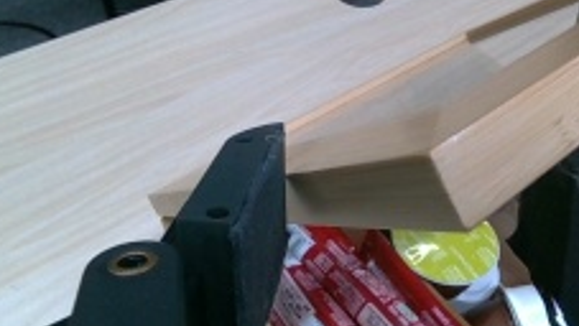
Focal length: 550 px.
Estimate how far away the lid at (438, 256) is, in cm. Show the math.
Actual size ≈ 4.7 cm
Edge pixels: (403, 259), (497, 251)
Size in the image = √((497 − 403)² + (259 − 251)²) = 94 px
Depth = focal length × actual size / size in the image = 550 × 4.7 / 94 = 27.5 cm
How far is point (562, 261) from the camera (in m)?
0.089
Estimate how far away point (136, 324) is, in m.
0.058
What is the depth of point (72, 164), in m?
0.372
